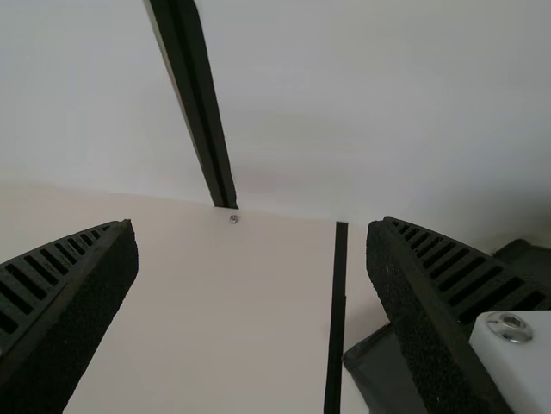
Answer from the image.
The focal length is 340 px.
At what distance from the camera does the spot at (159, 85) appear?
Estimated at 34.5 centimetres.
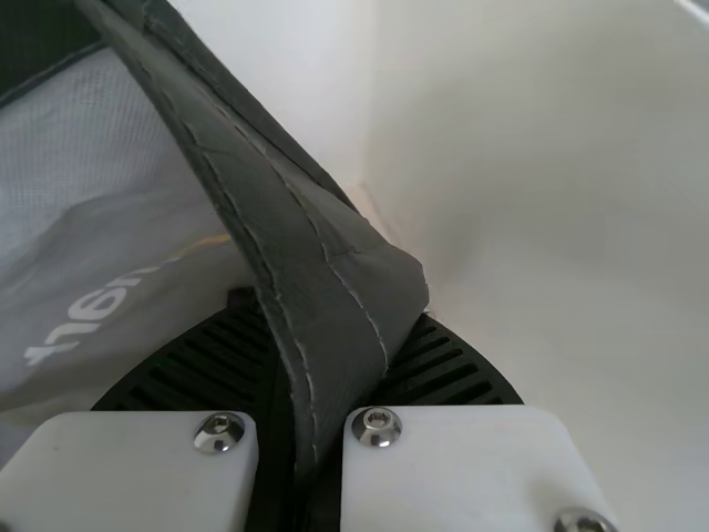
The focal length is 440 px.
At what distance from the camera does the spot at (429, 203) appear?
Estimated at 44.5 centimetres.
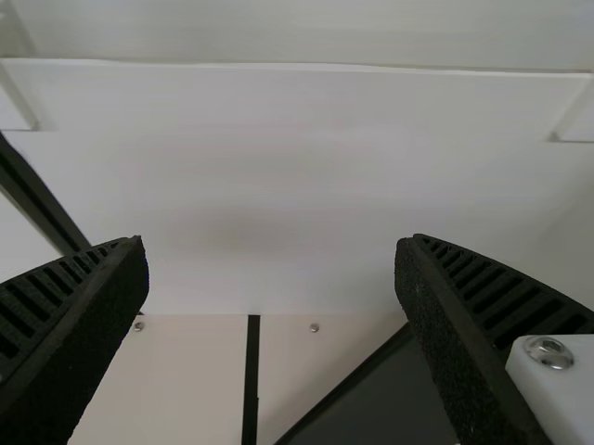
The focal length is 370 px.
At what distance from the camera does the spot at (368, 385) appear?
Estimated at 45.3 centimetres.
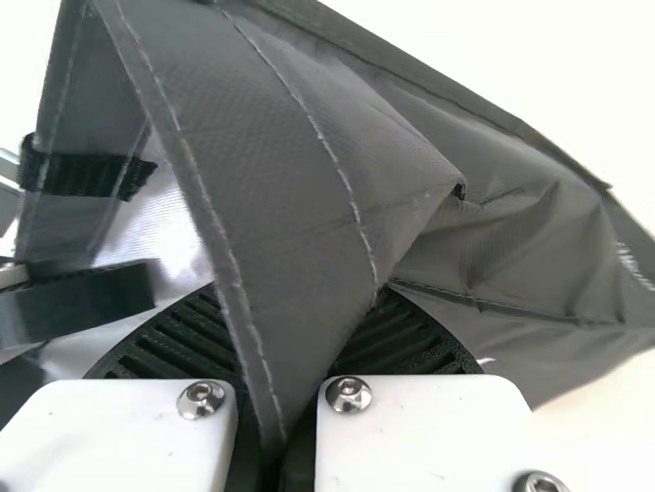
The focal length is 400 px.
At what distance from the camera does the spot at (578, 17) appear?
Estimated at 36.0 centimetres.
